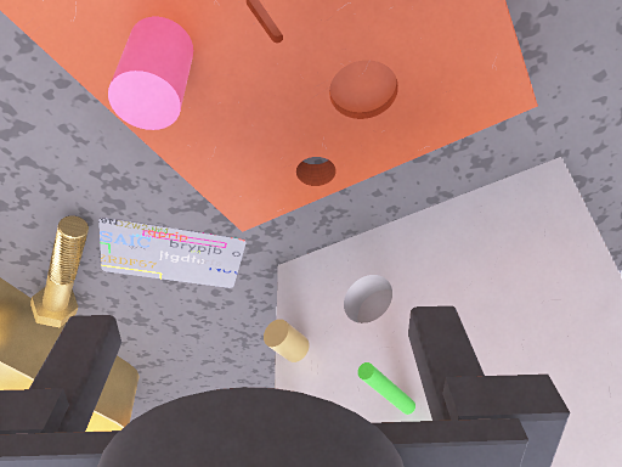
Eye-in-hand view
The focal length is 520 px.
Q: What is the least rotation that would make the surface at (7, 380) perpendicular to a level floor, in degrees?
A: 90
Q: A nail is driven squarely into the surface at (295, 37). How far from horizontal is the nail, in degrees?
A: 90
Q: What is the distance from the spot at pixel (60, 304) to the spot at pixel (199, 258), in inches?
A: 4
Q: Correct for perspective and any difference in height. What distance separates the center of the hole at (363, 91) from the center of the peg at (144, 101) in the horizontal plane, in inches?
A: 3
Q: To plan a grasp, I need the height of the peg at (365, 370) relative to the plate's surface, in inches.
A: 2
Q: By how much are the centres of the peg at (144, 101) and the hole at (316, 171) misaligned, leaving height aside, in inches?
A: 4
